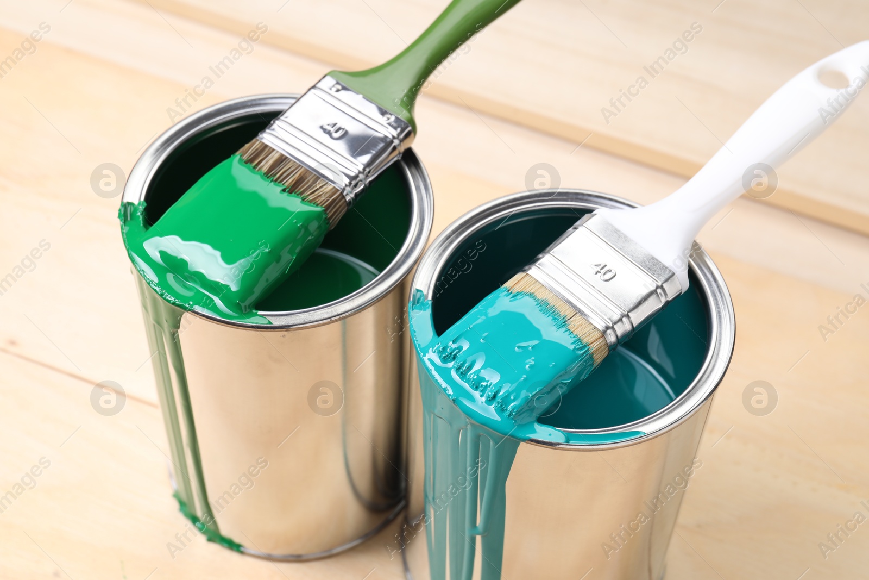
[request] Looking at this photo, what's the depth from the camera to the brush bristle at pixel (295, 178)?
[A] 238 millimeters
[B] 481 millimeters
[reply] [B] 481 millimeters
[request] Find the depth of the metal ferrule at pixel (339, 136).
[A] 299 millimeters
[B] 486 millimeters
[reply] [B] 486 millimeters
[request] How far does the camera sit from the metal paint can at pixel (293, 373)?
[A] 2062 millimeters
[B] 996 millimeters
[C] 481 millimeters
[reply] [C] 481 millimeters
